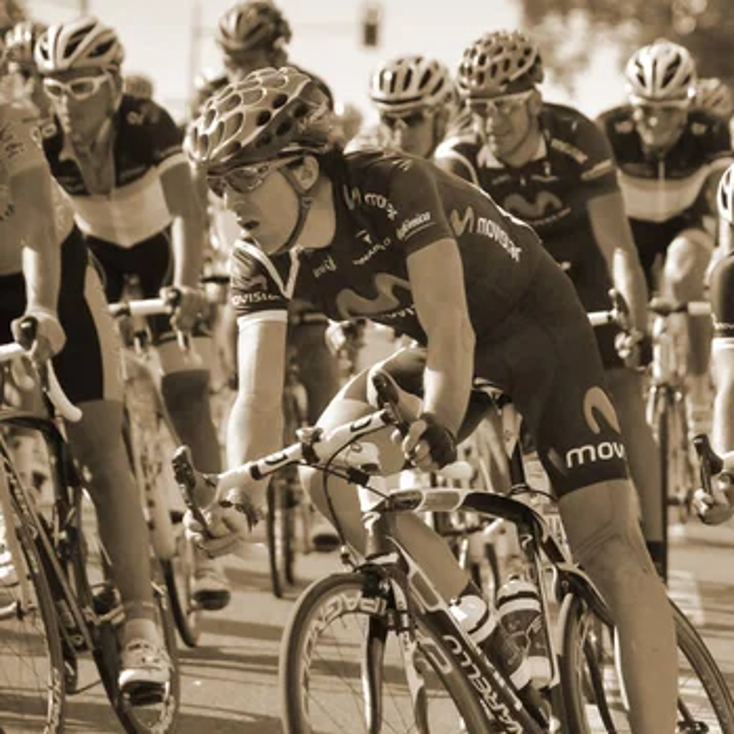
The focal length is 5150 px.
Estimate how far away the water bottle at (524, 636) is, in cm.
1277.3
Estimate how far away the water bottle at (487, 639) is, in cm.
1242.2
